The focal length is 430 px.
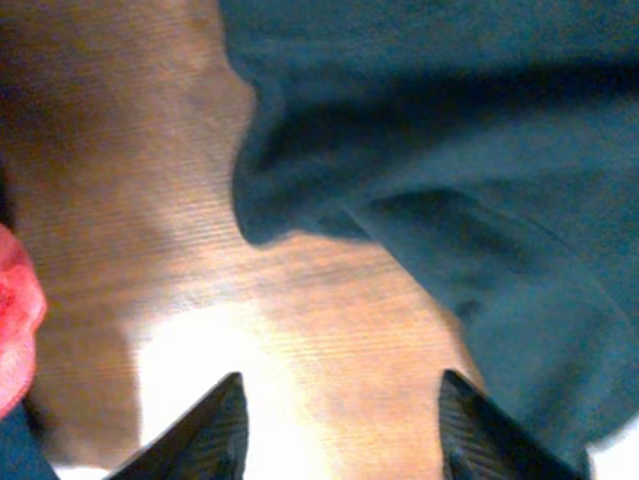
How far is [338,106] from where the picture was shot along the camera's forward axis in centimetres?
13.5

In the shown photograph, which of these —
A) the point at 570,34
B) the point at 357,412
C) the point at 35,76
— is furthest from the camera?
the point at 357,412

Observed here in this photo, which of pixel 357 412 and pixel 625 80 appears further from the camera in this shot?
pixel 357 412

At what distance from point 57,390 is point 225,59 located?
15.1cm

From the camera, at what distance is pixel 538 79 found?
0.412ft

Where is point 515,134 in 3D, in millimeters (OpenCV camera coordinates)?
(60, -32, 128)

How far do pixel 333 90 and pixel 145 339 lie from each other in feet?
0.386

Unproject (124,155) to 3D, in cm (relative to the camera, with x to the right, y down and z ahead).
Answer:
(-6.5, -2.8, 14.8)

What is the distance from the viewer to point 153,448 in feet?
0.210

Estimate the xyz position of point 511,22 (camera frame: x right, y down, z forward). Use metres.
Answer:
(0.056, -0.063, 0.121)

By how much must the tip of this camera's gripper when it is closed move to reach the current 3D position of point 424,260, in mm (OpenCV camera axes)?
(31, -27, 52)

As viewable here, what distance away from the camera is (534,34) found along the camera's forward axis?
0.122m

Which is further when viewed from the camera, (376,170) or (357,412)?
(357,412)

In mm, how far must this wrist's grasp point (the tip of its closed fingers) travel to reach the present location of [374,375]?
77

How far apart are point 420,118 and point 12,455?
17.4cm

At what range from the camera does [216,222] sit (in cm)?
15.2

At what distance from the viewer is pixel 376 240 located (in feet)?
0.482

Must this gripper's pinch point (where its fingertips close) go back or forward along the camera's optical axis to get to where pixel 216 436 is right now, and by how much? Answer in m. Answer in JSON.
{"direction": "back", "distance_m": 0.021}

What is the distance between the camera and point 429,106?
131mm

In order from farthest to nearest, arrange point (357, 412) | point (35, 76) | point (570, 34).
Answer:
point (357, 412) → point (35, 76) → point (570, 34)

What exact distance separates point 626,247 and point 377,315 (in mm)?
89

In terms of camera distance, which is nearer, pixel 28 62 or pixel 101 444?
pixel 28 62

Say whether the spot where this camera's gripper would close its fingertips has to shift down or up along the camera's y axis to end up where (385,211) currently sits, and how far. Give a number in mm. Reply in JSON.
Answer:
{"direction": "up", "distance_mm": 43}

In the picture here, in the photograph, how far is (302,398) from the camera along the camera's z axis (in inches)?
6.90

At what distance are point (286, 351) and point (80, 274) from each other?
8.2 centimetres

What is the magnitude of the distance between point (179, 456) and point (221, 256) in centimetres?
10.0

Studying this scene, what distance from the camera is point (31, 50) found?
0.455 feet
